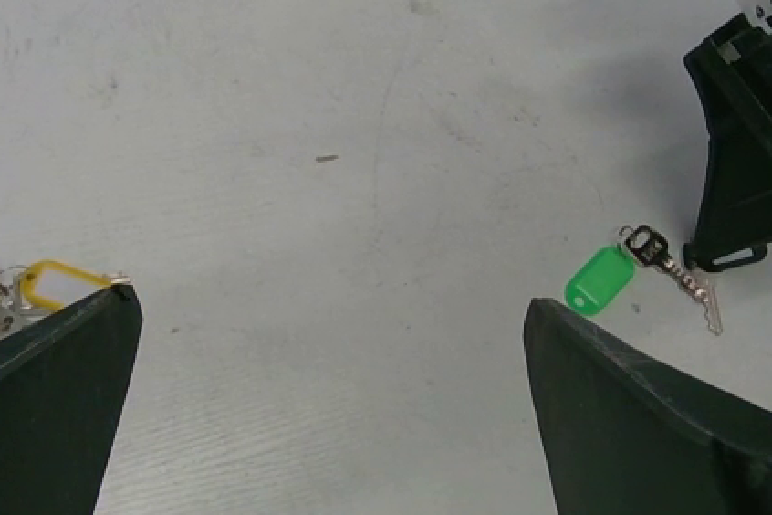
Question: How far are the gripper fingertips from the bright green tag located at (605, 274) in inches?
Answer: 10.9 in

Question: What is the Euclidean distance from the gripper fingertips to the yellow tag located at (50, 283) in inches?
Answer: 9.2 in

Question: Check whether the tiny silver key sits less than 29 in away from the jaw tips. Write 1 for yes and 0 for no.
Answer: 1

